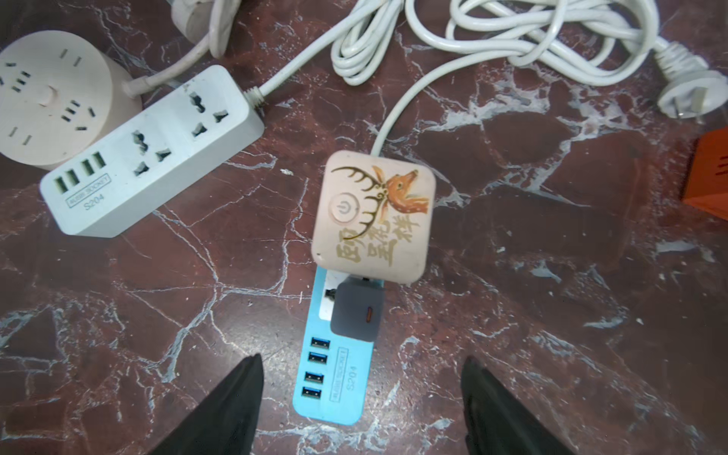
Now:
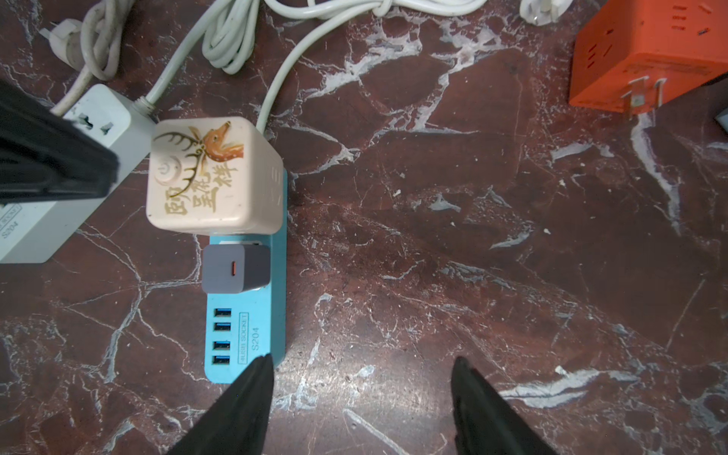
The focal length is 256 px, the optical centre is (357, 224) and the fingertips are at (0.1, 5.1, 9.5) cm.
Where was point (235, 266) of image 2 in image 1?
[371, 313]
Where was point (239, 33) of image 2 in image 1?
[374, 48]
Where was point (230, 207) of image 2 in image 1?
[407, 265]
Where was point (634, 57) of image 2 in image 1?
out of view
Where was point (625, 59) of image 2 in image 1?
out of view
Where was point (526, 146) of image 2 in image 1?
[633, 232]
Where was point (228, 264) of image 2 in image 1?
[364, 308]
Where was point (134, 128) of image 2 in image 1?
[247, 121]
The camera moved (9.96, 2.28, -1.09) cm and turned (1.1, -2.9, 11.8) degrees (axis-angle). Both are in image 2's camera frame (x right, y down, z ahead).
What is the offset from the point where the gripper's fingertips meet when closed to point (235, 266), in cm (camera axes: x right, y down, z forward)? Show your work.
In image 1: (371, 313)
Lens distortion: small
Without the rotation = (371, 313) rotated by (-1.1, 2.9, -11.8) degrees = (403, 313)
Disparity in x = 403 - 235 = 168 px
Pixels from centre = 403 - 357 = 46 px
Depth = (focal length · move right - pixels from centre · move ahead) / disparity = (256 · 9.96 - 46 · (-1.09)) / 168 = (2549.76 - (-50.14)) / 168 = 2599.9 / 168 = 15.5 cm
Right of the camera = (x - centre x) · depth / focal length = (235 - 357) · 15.5 / 256 = -7.4 cm
Down from the camera = (y - centre y) · depth / focal length = (266 - 224) · 15.5 / 256 = 2.5 cm
From the fingertips = (right, down, depth) - fingertips = (-7.4, 2.5, 15.5) - (0.1, 5.1, 9.5) = (-7.5, -2.6, 6.0) cm
Between the fingers? no
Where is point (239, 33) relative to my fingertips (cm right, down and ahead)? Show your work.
In image 1: (374, 48)
Lens distortion: small
Without the rotation = (374, 48) rotated by (-1.1, 2.9, -11.8) degrees = (351, 54)
Disparity in x = 351 - 239 = 112 px
Pixels from centre = 351 - 357 = -6 px
Depth = (focal length · move right - pixels from centre · move ahead) / disparity = (256 · 9.96 - (-6) · (-1.09)) / 112 = (2549.76 - 6.54) / 112 = 2543.22 / 112 = 22.7 cm
Right of the camera ≈ -10.5 cm
Down from the camera ≈ -15.9 cm
From the fingertips = (right, down, depth) - fingertips = (-10.5, -15.9, 22.7) - (0.1, 5.1, 9.5) = (-10.6, -21.0, 13.2) cm
Between the fingers? no
